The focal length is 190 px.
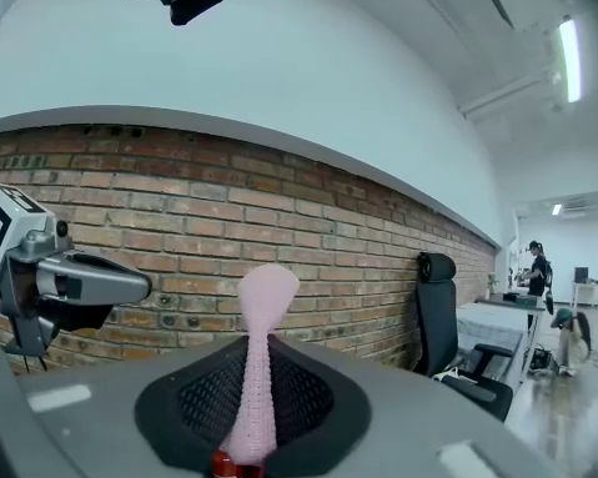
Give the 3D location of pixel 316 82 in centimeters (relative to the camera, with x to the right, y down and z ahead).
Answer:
(8.9, -58.9, 61.3)

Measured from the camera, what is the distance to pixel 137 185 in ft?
1.427

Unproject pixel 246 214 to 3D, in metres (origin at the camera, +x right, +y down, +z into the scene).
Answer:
(-0.171, -0.084, 0.601)

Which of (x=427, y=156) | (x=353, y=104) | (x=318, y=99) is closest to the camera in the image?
(x=318, y=99)

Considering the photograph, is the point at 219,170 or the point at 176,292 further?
the point at 219,170

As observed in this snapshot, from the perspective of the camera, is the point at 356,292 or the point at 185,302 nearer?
the point at 185,302

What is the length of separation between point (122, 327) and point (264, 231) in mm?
553

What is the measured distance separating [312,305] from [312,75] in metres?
0.882

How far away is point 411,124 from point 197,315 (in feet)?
4.571

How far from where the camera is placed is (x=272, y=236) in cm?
64.1

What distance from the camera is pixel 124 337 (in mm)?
370

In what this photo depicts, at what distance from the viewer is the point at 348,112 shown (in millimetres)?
678

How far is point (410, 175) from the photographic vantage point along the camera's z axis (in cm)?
85.3

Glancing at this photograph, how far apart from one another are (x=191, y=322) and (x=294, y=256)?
1.349 ft

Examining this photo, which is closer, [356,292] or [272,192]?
[272,192]

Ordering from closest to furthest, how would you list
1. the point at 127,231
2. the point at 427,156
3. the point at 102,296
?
the point at 102,296, the point at 127,231, the point at 427,156

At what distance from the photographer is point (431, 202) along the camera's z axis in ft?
3.507

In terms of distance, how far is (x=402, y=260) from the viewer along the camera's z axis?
101.3 centimetres

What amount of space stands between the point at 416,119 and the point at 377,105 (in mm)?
423

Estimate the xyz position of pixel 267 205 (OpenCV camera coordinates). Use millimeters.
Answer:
(-106, -118, 641)

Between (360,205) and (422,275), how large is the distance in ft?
2.118

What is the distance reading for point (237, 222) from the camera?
58.4cm

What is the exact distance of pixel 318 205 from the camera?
750 mm
